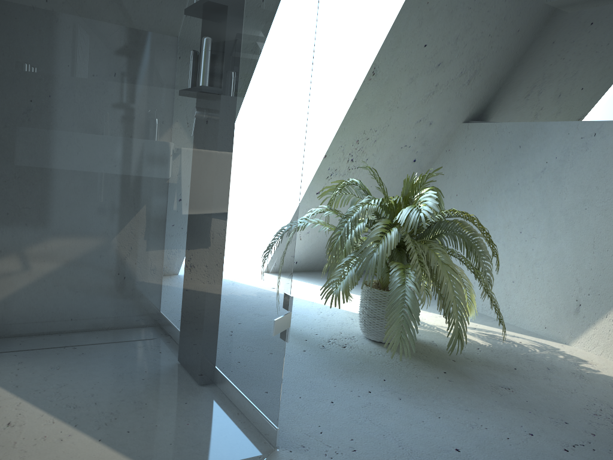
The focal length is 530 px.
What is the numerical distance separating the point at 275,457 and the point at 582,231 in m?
2.18

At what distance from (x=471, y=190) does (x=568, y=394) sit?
1.62 m

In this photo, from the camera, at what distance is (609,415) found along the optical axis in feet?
6.73

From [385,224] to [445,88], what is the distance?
1.35 metres

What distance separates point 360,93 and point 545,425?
1.99m

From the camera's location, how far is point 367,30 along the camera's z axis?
3.01 metres

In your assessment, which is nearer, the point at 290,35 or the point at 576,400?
the point at 290,35

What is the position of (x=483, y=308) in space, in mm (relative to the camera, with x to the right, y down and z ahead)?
(1148, 505, 3432)

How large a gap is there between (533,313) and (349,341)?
4.02 feet

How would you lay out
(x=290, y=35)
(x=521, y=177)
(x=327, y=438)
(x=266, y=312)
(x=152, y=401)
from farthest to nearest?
1. (x=521, y=177)
2. (x=327, y=438)
3. (x=266, y=312)
4. (x=290, y=35)
5. (x=152, y=401)

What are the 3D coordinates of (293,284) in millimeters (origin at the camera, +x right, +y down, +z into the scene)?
(-91, 385, 3733)

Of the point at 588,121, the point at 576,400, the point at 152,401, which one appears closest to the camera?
the point at 152,401

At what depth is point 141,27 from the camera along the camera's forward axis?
0.84m

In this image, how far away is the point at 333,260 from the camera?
2477 millimetres

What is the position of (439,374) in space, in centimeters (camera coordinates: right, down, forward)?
(58, 63, 231)

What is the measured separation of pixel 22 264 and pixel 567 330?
2.93m

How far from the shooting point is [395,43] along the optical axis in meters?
2.92

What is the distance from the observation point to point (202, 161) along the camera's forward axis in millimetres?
1035

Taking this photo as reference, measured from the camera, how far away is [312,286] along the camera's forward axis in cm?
375

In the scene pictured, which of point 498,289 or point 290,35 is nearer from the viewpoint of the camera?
point 290,35

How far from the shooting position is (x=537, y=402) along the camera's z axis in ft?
6.94

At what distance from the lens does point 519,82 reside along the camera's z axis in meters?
3.38

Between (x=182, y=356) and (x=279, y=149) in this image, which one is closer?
(x=182, y=356)
